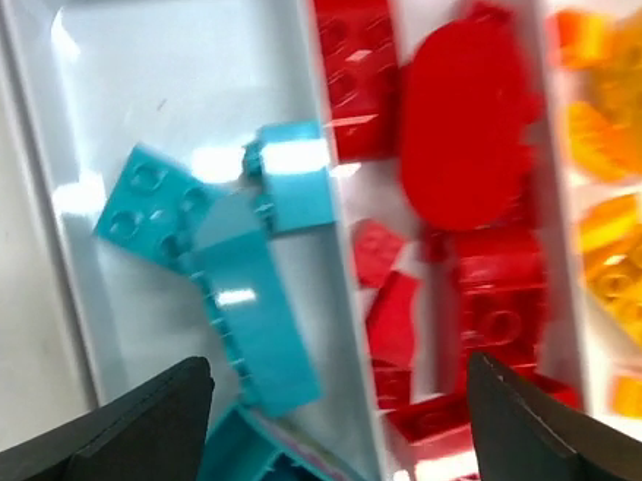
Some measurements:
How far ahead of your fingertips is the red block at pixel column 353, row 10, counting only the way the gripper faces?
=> approx. 11 centimetres
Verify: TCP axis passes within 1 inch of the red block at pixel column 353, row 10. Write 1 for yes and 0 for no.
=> 0
